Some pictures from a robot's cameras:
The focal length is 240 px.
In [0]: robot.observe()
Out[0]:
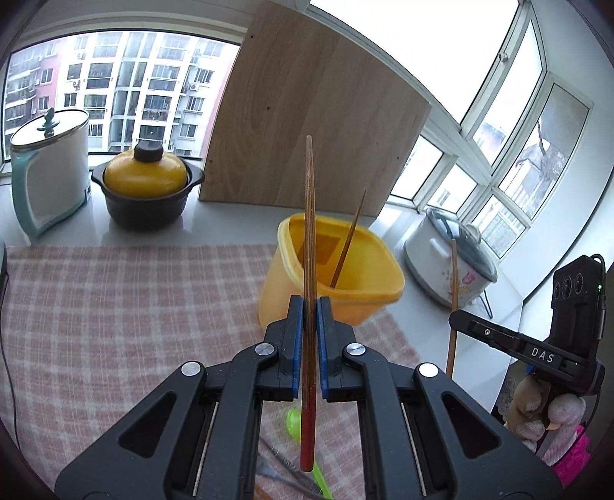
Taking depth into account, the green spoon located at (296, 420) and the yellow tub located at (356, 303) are 145 mm apart.
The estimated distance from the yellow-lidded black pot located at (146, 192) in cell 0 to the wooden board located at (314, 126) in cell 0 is 346 mm.
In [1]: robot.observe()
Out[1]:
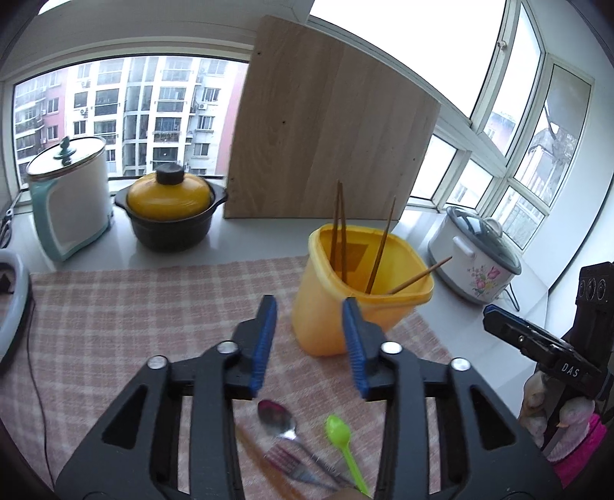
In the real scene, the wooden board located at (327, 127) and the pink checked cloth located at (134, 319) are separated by 478 mm, point to point.
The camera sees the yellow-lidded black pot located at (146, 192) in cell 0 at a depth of 271 mm.
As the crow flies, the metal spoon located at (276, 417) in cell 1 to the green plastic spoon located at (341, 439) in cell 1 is 74 mm.
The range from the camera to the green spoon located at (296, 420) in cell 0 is 201 mm.
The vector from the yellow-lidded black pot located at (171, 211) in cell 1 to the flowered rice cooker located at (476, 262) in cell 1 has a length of 596 mm.
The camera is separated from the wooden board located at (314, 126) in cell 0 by 452 mm.
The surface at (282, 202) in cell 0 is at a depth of 539 mm.
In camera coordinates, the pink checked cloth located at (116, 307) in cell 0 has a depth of 211 mm.
